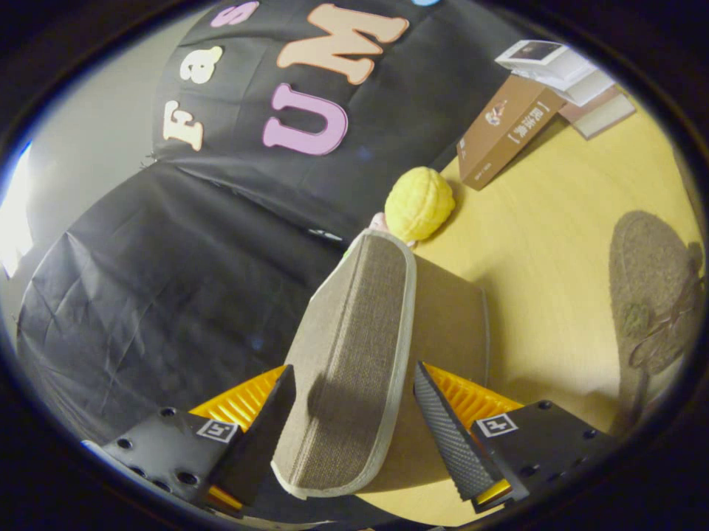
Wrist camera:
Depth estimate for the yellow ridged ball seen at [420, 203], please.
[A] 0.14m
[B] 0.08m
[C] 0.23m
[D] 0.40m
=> D
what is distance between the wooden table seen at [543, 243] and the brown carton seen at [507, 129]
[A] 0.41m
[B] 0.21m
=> B
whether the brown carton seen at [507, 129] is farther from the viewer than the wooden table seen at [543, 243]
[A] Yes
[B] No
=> A
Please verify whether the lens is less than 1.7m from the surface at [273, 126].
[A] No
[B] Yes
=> B
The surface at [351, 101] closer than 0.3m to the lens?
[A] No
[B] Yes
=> A
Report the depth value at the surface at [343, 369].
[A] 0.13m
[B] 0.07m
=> A
